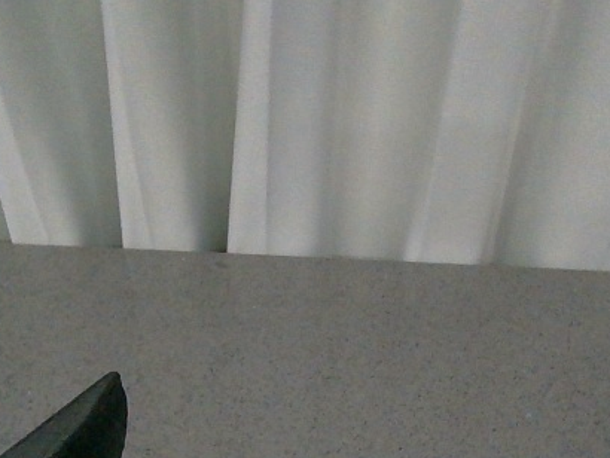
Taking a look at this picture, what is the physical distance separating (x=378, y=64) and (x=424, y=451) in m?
0.357

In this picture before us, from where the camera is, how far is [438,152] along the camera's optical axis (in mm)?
603

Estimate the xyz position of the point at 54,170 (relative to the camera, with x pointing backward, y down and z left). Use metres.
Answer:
(-0.644, -0.062, 0.269)

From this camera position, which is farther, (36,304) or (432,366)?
(36,304)

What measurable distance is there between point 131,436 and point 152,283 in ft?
0.696

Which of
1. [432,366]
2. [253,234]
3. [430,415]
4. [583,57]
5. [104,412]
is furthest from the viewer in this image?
[253,234]

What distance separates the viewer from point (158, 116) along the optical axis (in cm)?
59.8

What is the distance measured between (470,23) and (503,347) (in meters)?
0.293

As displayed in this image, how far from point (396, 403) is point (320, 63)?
12.46 inches

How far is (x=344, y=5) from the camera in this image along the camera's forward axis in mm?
554

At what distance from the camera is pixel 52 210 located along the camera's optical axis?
660 millimetres

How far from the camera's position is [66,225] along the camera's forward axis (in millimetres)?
678

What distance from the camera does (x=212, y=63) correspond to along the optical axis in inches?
23.58

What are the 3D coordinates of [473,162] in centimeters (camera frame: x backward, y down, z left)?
(-60.8, -6.7, -17.2)

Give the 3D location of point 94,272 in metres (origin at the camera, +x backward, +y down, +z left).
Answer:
(-0.636, 0.047, 0.225)

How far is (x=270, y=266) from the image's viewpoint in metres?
0.657

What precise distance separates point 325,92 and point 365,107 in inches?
1.84

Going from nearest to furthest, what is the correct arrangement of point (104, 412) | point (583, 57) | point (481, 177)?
point (104, 412) < point (583, 57) < point (481, 177)

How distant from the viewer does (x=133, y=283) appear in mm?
620

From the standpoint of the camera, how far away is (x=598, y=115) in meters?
0.575

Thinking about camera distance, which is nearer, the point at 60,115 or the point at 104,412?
the point at 104,412

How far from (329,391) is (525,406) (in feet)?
0.525

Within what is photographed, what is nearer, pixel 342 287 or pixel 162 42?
pixel 162 42
